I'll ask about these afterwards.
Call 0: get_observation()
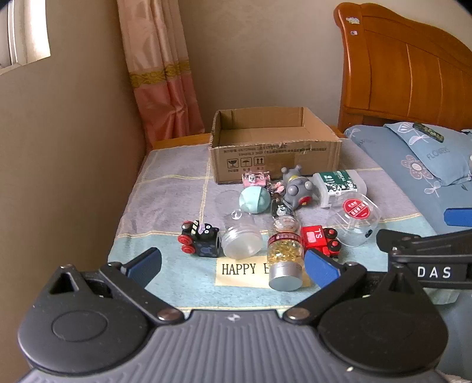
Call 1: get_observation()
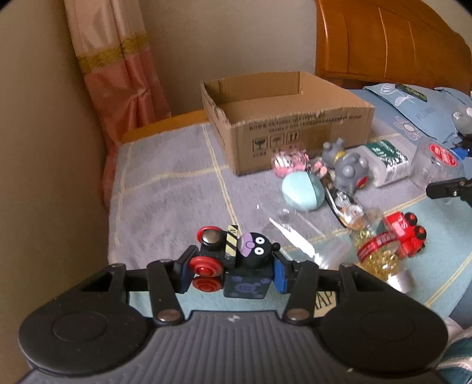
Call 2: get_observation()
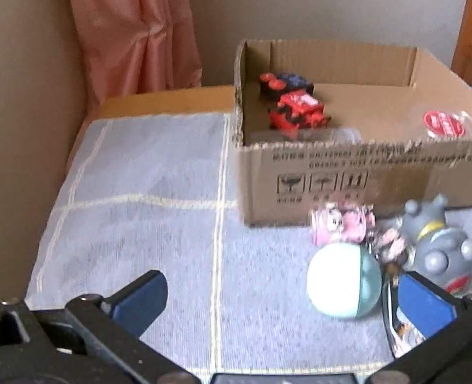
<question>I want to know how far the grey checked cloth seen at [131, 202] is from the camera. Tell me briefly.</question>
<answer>Approximately 31.4 cm.</answer>
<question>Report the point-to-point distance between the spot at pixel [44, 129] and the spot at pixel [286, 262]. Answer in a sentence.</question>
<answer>I'd say 54.3 cm.</answer>
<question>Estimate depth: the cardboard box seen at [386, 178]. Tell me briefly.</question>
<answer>26.2 cm or so.</answer>
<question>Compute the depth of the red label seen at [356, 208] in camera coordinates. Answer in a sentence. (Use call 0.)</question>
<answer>The red label seen at [356, 208] sits about 28.9 cm away.</answer>
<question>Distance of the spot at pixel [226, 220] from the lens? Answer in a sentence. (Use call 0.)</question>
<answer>The camera is 35.1 cm from the spot at pixel [226, 220].</answer>
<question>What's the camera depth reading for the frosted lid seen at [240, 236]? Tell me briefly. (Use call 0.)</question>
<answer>26.7 cm, roughly.</answer>
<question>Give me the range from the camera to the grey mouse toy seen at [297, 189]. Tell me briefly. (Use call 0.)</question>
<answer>About 34.5 cm from the camera.</answer>
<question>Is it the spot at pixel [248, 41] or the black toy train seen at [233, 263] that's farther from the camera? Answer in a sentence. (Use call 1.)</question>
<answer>The spot at pixel [248, 41] is further away.</answer>
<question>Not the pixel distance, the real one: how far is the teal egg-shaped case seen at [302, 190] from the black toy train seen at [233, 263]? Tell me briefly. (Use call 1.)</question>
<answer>Looks like 15.8 cm.</answer>
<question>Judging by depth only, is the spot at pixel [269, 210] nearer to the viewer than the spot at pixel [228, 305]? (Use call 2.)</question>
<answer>nope</answer>
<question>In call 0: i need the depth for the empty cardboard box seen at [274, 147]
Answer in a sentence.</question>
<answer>It's about 37.8 cm away.</answer>
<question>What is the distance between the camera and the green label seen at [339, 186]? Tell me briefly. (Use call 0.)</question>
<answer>Estimated at 32.9 cm.</answer>
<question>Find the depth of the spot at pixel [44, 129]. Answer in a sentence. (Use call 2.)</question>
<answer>It's 60.2 cm away.</answer>
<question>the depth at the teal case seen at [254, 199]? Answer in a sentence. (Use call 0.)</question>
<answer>The camera is 35.3 cm from the teal case seen at [254, 199].</answer>
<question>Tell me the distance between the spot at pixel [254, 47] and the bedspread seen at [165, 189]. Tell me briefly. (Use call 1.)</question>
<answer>approx 85.7 cm</answer>
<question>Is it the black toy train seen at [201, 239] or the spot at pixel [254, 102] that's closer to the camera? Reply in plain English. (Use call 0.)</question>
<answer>The black toy train seen at [201, 239], by the look of it.</answer>
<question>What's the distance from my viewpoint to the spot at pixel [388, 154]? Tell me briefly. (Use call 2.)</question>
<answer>Around 24.8 cm.</answer>
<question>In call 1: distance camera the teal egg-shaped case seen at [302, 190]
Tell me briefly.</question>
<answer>Somewhere near 24.5 cm.</answer>
